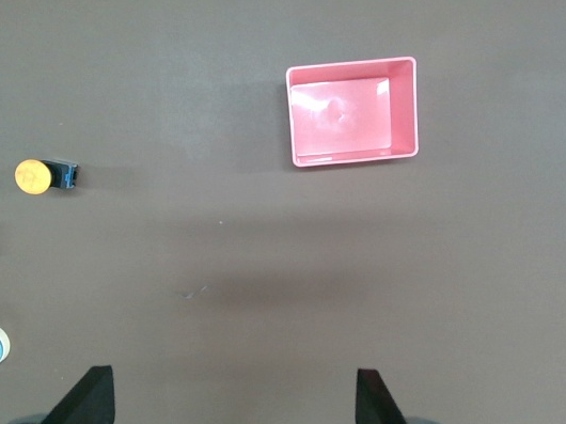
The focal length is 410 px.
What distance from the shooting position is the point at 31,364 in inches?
22.06

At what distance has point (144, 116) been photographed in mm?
523

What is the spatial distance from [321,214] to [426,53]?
24.2 cm

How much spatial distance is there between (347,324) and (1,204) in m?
0.494

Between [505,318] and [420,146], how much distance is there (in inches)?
11.00

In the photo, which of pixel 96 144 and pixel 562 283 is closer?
pixel 96 144

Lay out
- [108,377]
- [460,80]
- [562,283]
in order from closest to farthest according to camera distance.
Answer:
[108,377], [460,80], [562,283]

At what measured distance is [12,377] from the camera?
56.1cm

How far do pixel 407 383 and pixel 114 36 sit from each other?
0.616 meters

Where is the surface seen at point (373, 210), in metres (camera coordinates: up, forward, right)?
(0.001, 0.561, 0.120)

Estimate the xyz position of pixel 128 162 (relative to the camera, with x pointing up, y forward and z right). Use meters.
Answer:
(0.064, 0.530, -0.200)

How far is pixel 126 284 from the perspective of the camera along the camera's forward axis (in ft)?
1.813

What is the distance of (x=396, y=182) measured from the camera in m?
0.558

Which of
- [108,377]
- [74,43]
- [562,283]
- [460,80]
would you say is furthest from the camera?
[562,283]

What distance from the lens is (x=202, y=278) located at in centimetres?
55.9

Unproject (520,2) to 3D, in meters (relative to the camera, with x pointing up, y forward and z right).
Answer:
(0.261, 0.534, 0.296)

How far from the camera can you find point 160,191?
538 mm

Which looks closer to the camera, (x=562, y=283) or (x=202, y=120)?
(x=202, y=120)

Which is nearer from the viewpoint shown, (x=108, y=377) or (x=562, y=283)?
(x=108, y=377)

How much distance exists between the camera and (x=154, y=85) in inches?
20.43

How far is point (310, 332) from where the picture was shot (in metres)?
0.579

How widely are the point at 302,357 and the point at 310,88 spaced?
14.50 inches
